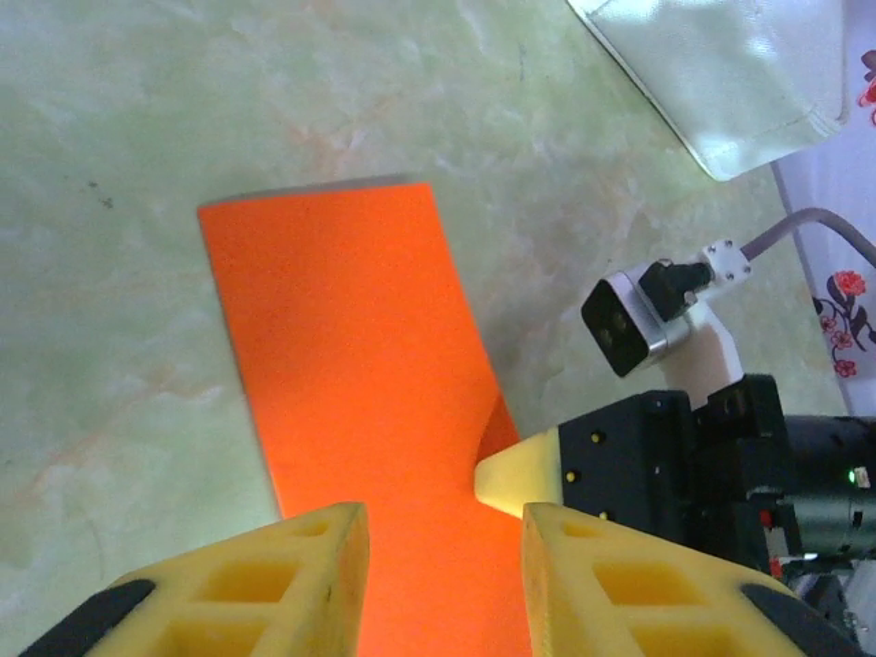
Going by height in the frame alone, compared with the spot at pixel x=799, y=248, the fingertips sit lower.
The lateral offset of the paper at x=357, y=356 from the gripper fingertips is 0.036 m to the left.
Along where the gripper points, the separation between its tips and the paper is 0.118 m.
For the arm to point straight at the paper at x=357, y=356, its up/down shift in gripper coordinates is 0.046 m down.
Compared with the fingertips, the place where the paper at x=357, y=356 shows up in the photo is higher.
